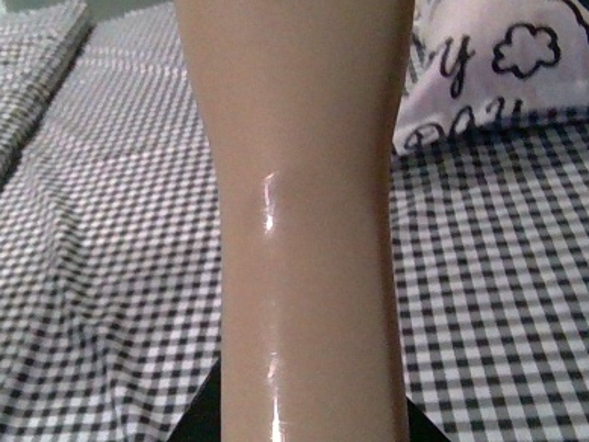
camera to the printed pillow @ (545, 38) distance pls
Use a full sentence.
The distance between the lens and the printed pillow @ (545, 38) is 25.4 inches.

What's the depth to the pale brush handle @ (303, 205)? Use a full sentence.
The depth of the pale brush handle @ (303, 205) is 3.0 inches.

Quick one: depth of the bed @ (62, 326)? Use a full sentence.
The z-distance from the camera to the bed @ (62, 326) is 26.6 inches.

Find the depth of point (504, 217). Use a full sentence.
In this image, the depth of point (504, 217) is roughly 25.8 inches.

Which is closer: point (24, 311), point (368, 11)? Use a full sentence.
In the comparison between point (24, 311) and point (368, 11), the closer to the camera is point (368, 11).

